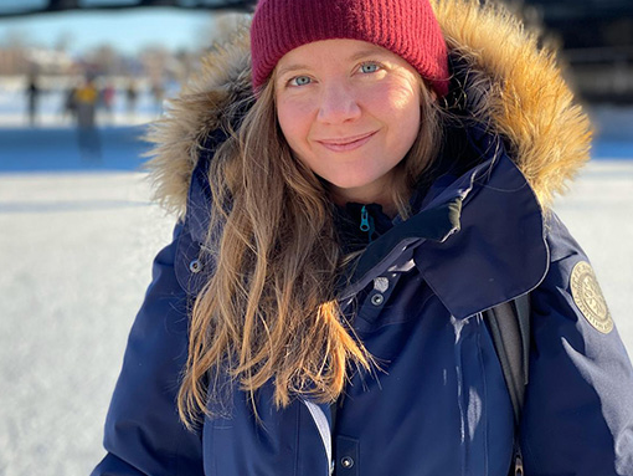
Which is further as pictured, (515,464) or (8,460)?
(8,460)

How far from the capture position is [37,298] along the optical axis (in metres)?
4.32

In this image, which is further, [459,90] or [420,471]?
[459,90]

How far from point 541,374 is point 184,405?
60 centimetres

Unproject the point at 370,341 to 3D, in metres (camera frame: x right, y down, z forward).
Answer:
(0.09, 0.17, 1.17)

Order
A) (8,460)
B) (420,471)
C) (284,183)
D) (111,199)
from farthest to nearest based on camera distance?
(111,199), (8,460), (284,183), (420,471)

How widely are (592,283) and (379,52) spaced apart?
52cm

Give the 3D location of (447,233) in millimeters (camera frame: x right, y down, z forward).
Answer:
(194, -8, 1059)

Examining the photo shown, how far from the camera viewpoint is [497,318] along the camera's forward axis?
1138 millimetres

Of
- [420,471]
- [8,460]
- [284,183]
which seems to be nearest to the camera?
[420,471]

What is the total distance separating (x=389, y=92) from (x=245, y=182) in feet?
1.02

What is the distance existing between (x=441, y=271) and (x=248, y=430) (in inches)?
16.0

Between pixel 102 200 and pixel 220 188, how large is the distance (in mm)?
7186

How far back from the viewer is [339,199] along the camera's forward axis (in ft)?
4.43

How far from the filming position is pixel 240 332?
4.04ft

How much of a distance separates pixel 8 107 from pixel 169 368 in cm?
4089

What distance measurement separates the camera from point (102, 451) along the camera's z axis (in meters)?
2.61

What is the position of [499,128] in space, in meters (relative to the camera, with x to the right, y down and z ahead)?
(0.31, -0.19, 1.22)

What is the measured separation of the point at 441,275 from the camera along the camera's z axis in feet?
3.68

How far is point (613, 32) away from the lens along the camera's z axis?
21.8 m

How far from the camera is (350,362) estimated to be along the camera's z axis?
1176 mm

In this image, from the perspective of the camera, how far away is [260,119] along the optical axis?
1308 mm
